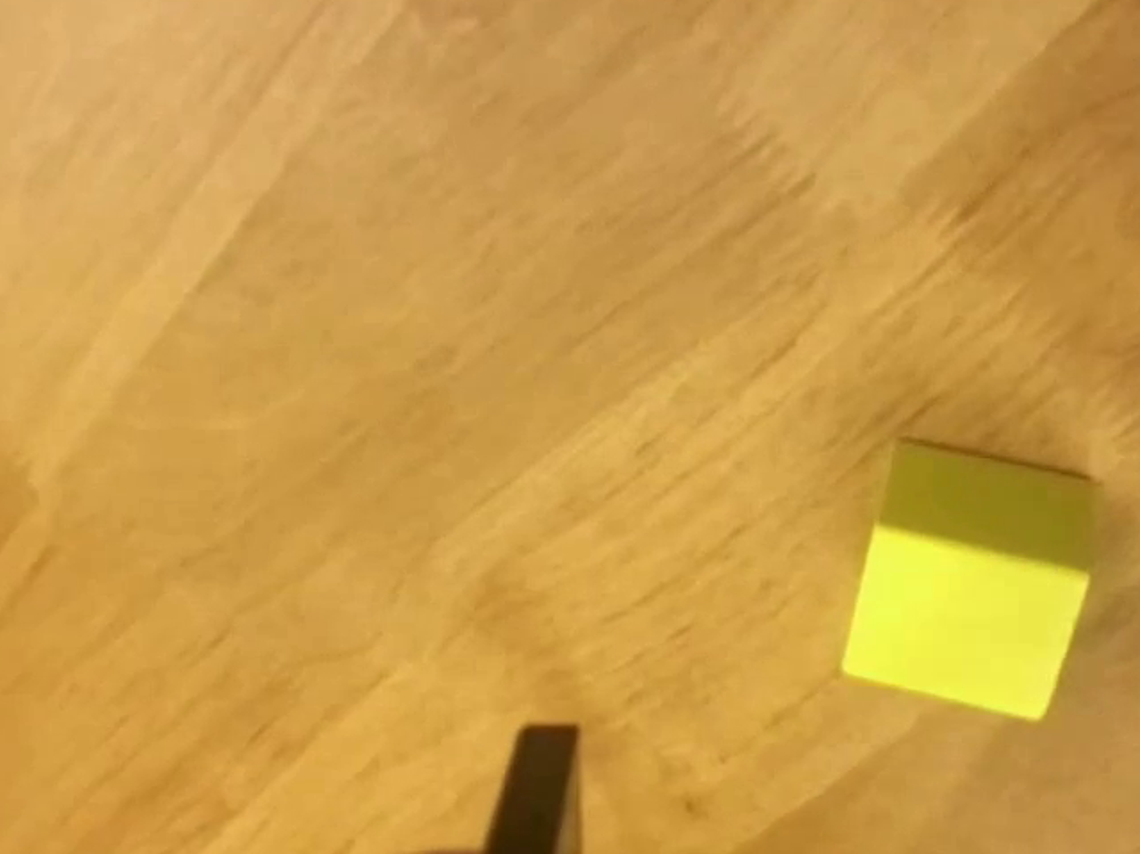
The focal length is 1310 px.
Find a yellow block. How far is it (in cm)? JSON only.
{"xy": [971, 587], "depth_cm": 21.2}
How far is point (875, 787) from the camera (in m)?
0.27
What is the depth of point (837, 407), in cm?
23.1
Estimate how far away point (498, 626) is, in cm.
26.8
